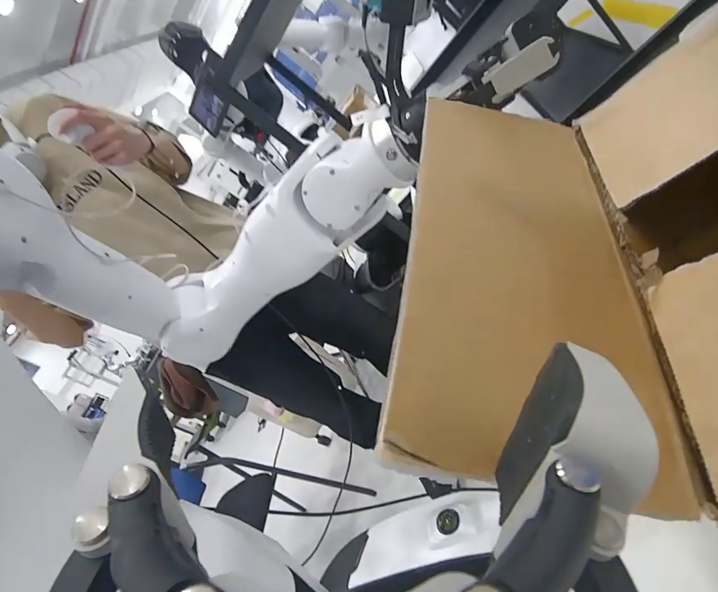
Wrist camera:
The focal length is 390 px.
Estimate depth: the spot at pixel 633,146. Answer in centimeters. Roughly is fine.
Depth: 25 centimeters.

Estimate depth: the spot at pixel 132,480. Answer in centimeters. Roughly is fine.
Depth: 8 centimeters.

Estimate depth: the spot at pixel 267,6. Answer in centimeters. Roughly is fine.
Depth: 61 centimeters.

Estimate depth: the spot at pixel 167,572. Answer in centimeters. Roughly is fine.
Depth: 6 centimeters.

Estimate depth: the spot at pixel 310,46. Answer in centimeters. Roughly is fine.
Depth: 117 centimeters.

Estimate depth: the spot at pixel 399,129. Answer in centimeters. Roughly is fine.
Depth: 40 centimeters.

